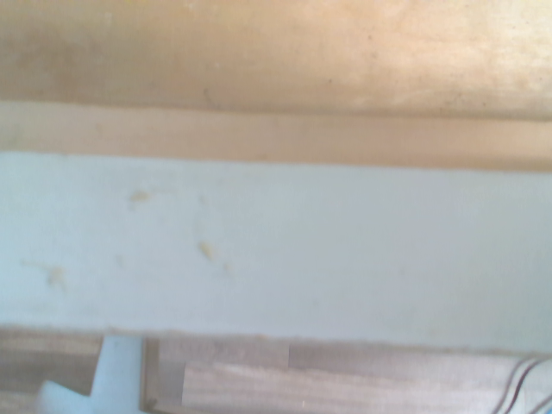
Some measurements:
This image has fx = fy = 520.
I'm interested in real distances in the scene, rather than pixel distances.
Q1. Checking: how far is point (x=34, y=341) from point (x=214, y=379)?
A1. About 306 millimeters

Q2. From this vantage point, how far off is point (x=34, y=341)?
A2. About 876 millimeters

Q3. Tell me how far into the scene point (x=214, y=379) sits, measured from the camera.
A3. About 854 millimeters

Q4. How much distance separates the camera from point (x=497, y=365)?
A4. About 844 millimeters

